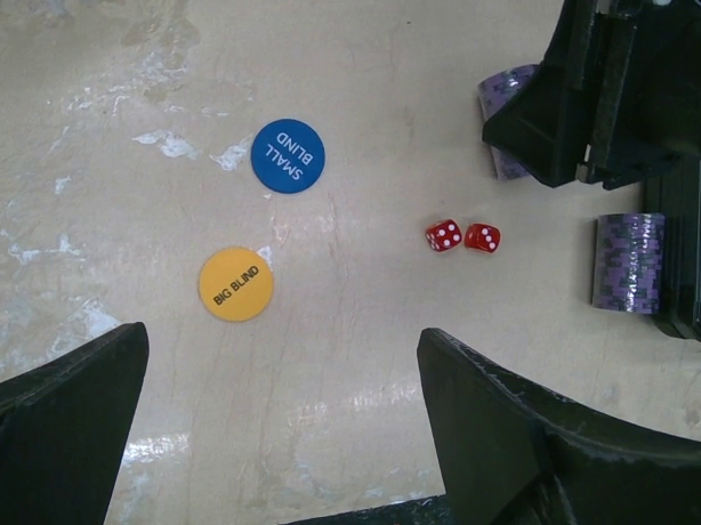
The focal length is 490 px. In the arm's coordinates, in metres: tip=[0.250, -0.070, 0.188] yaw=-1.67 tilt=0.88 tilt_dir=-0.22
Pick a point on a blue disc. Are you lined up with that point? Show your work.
Blue disc: pixel (288, 145)
Where the gripper would land, going straight down: (254, 298)
Offset right in the picture ≈ 0.021 m
Offset up in the picture ≈ 0.101 m
Picture right, in the arm's axes = (cos(yaw), sin(yaw)) = (cos(-1.67), sin(-1.67)) = (-0.099, -0.995)
Picture up, in the arm's axes = (-sin(yaw), cos(yaw)) = (0.995, -0.099)
Move = offset right · picture right + offset up · picture up = 0.021 · (-0.099, -0.995) + 0.101 · (0.995, -0.099) = (0.098, -0.031) m
Target = tip + move = (0.250, -0.070) + (0.098, -0.031) = (0.348, -0.101) m
Length of the move = √(0.098² + (-0.031)²) = 0.103 m
Lined up (within 0.02 m)? 0.103 ≥ 0.02, so no
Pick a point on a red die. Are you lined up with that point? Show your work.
Red die: pixel (483, 236)
Where the gripper would land, going straight down: (254, 298)
Offset right in the picture ≈ 0.153 m
Offset up in the picture ≈ 0.041 m
Picture right, in the arm's axes = (cos(yaw), sin(yaw)) = (cos(-1.67), sin(-1.67)) = (-0.099, -0.995)
Picture up, in the arm's axes = (-sin(yaw), cos(yaw)) = (0.995, -0.099)
Move = offset right · picture right + offset up · picture up = 0.153 · (-0.099, -0.995) + 0.041 · (0.995, -0.099) = (0.026, -0.156) m
Target = tip + move = (0.250, -0.070) + (0.026, -0.156) = (0.276, -0.226) m
Length of the move = √(0.026² + (-0.156)²) = 0.158 m
Lined up (within 0.02 m)? 0.158 ≥ 0.02, so no
